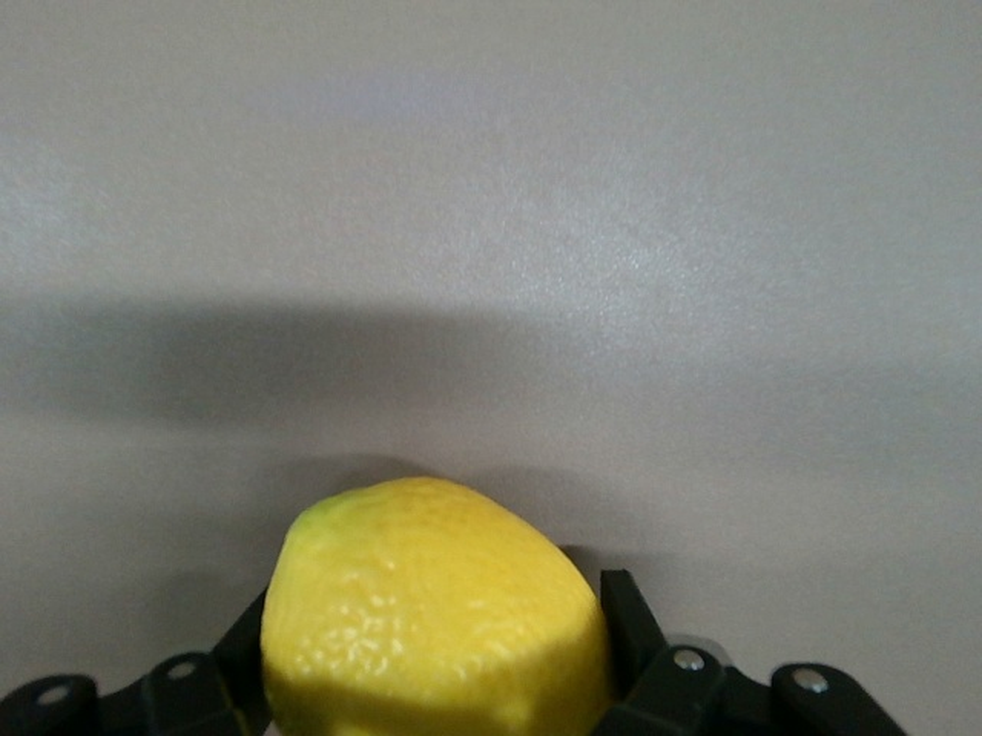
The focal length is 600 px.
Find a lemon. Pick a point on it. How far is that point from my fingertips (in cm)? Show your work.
Where the fingertips would meet: at (455, 586), depth ≈ 16.4 cm
Lemon: at (424, 614), depth ≈ 10.8 cm
Forward = object depth − fingertip depth = 10.8 − 16.4 = -5.6 cm
Right of the fingertips ≈ -0.2 cm
Down from the fingertips ≈ -1.5 cm
Straight-line distance = √(forward² + right² + down²) = √((-5.6)² + (-0.2)² + (-1.5)²) = 5.8 cm
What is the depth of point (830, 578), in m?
0.169
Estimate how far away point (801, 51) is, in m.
0.153
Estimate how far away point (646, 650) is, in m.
0.116
